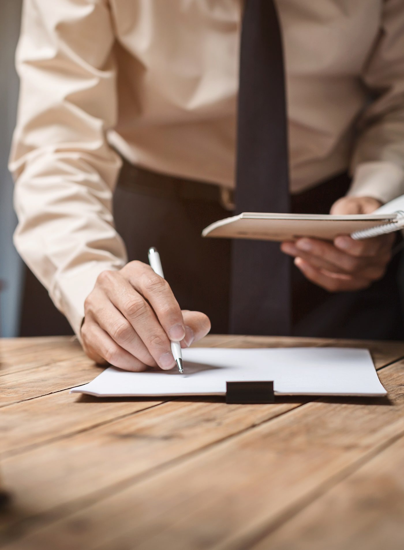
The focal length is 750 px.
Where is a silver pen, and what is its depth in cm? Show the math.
Location: (159, 272)
Edges: (152, 246), (182, 373)
Size in the image = √((182 - 152)² + (373 - 246)²) = 130 px
True size ≈ 14.0 cm
Depth = focal length × true size / size in the image = 750 × 14.0 / 130 = 80.8 cm
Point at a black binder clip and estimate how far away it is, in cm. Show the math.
Location: (249, 392)
Edges: (225, 392), (273, 392)
Size in the image = 273 - 225 = 48 px
True size ≈ 4.0 cm
Depth = focal length × true size / size in the image = 750 × 4.0 / 48 = 62.5 cm
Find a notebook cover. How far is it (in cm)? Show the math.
Location: (293, 225)
Edges: (202, 232), (395, 217)
Size in the image = √((395 - 202)² + (232 - 217)²) = 194 px
True size ≈ 20.5 cm
Depth = focal length × true size / size in the image = 750 × 20.5 / 194 = 79.3 cm
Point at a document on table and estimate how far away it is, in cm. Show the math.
Location: (250, 369)
Edges: (74, 389), (373, 367)
Size in the image = √((373 - 74)² + (389 - 367)²) = 300 px
True size ≈ 28.2 cm
Depth = focal length × true size / size in the image = 750 × 28.2 / 300 = 70.5 cm
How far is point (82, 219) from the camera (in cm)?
89.8
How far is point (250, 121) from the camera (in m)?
1.022
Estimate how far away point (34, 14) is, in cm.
101.5
